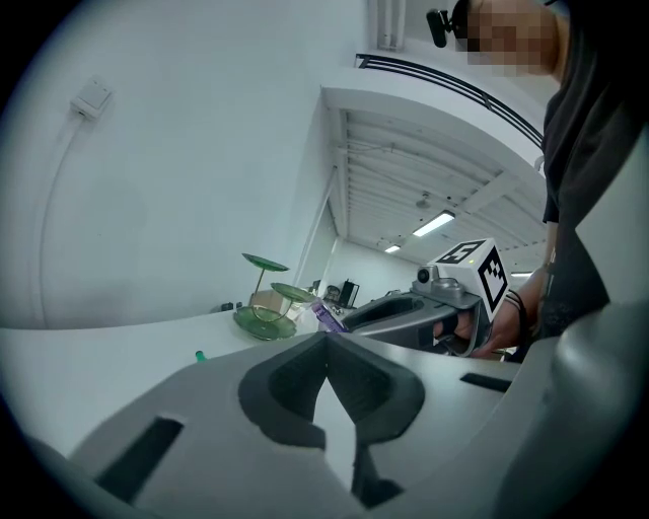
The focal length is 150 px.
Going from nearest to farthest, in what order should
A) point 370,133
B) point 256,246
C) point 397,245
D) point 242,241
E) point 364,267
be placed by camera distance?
1. point 242,241
2. point 256,246
3. point 370,133
4. point 397,245
5. point 364,267

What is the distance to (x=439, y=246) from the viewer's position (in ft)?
12.25

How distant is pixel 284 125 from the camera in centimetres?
74.6

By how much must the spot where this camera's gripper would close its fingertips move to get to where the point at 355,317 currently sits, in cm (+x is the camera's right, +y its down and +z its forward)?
(2.8, 1.7, 5.5)

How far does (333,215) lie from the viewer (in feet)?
12.20

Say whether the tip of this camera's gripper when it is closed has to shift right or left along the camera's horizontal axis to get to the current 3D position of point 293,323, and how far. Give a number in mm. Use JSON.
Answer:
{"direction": "left", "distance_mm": 133}

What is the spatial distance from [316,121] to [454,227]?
316.1 centimetres

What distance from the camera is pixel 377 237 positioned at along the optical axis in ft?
16.14

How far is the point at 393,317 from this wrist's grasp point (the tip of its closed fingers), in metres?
0.06

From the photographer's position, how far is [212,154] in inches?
17.62

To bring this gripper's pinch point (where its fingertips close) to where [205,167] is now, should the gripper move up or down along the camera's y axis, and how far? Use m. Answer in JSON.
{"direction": "up", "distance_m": 0.387}

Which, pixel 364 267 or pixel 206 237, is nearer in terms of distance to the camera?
pixel 206 237

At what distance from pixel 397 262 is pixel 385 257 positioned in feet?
1.32

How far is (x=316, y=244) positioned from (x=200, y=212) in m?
2.68

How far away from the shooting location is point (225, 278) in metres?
0.75

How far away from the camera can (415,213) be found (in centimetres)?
273.6

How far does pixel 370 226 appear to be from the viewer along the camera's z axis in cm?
430.1

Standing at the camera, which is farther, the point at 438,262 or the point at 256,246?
the point at 256,246

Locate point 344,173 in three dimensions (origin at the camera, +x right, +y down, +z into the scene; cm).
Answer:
(30.6, -122.9, 211.7)

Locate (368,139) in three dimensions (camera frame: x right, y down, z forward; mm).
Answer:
(541, -1411, 1551)

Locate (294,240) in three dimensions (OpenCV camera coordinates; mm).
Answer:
(-296, -157, 1540)

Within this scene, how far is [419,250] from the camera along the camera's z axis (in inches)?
182.97

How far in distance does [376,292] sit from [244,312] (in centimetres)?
473.2

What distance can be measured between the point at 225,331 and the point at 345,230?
4.52 meters

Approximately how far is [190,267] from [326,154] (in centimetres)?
166.9

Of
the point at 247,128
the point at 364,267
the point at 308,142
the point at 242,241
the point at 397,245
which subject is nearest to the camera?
the point at 247,128

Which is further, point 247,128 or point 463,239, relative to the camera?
point 463,239
